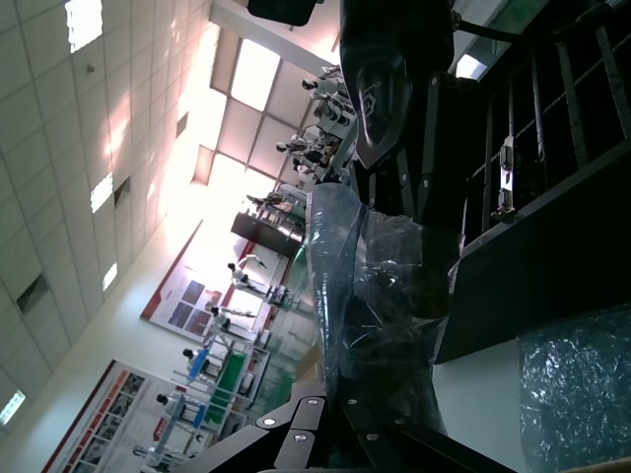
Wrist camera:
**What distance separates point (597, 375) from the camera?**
I'd say 33.8 cm.

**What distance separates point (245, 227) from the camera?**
I'd say 835.0 cm.

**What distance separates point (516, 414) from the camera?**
I'd say 43.3 cm.

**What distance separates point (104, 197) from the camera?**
I'd say 594.0 cm.

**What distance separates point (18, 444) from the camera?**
I'd say 590.0 cm.

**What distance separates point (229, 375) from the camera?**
I'd say 626.7 cm.

